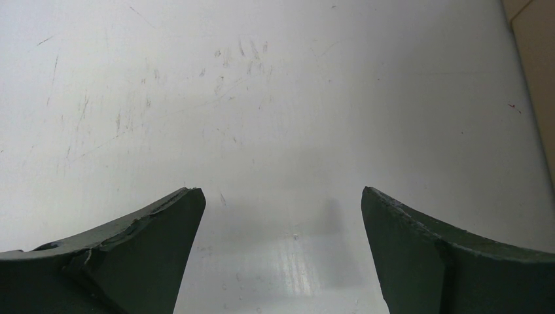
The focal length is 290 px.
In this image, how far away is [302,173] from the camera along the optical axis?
19.8 centimetres

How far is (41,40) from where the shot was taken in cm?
22.4

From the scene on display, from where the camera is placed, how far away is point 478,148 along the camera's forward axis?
20.7 centimetres

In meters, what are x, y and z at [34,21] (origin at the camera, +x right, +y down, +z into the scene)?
(-0.202, -0.112, 0.229)

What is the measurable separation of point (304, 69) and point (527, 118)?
0.575ft

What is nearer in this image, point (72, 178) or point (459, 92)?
point (72, 178)

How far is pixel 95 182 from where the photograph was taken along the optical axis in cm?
19.4

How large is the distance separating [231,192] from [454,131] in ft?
0.56

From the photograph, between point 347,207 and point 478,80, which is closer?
point 347,207

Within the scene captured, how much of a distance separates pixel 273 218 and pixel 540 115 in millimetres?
211

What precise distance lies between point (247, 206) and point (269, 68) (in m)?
0.11

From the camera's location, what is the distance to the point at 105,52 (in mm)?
223

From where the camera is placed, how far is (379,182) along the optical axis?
197 mm

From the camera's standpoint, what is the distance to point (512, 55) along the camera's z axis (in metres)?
0.23

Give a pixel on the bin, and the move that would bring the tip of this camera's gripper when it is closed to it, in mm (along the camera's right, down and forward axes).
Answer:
[538, 59], offset (192, -93, 59)

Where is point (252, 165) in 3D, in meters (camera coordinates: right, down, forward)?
(-0.020, 0.004, 0.199)

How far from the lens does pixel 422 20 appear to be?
9.46 inches

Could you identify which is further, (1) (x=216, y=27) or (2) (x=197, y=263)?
(1) (x=216, y=27)
